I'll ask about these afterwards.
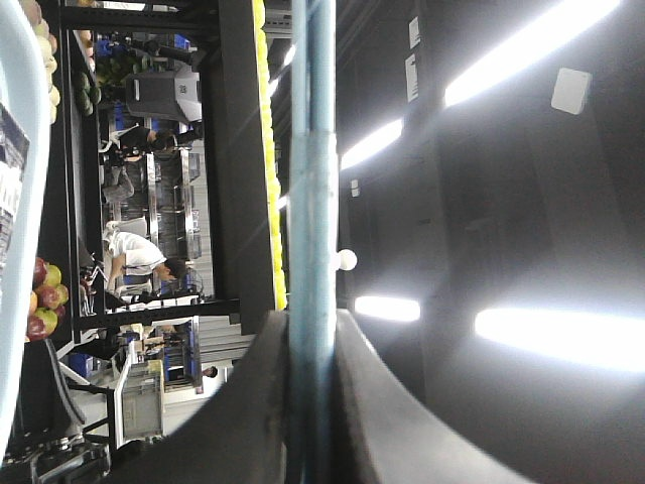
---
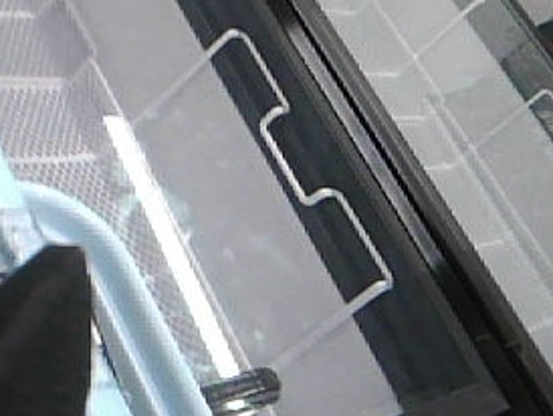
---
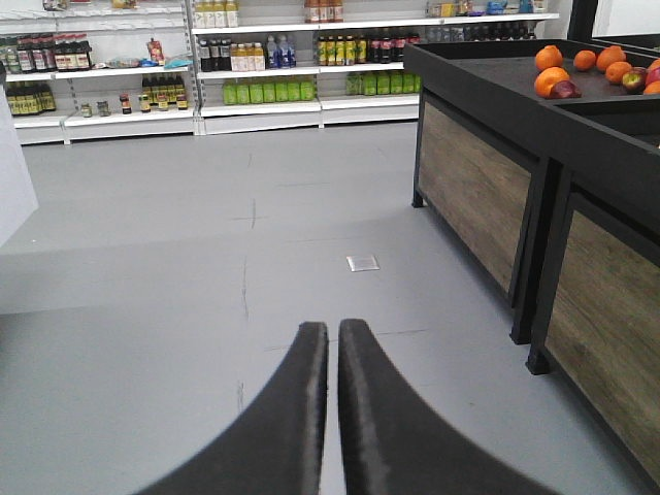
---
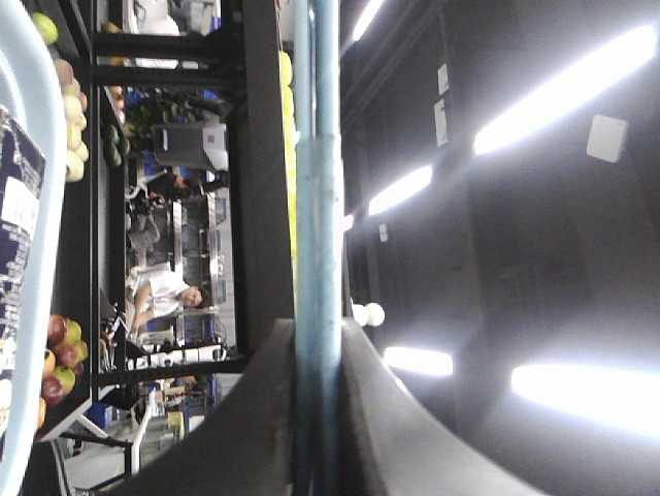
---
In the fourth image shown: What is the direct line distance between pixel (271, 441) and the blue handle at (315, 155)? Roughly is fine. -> 51 mm
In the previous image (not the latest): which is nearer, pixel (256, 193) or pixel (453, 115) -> pixel (453, 115)
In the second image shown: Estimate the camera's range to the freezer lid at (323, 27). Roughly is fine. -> 1169 mm
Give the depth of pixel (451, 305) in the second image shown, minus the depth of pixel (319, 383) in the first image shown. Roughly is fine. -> 885 mm
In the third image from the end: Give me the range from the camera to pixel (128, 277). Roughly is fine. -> 443 mm
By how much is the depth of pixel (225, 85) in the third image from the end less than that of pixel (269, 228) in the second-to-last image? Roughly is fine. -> 1323 mm
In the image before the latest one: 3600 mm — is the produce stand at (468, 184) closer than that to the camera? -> yes
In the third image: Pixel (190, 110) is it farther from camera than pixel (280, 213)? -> yes
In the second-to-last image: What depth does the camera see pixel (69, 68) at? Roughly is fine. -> 3677 mm
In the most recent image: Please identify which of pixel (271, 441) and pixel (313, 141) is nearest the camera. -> pixel (271, 441)
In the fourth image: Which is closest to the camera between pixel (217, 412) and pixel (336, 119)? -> pixel (217, 412)
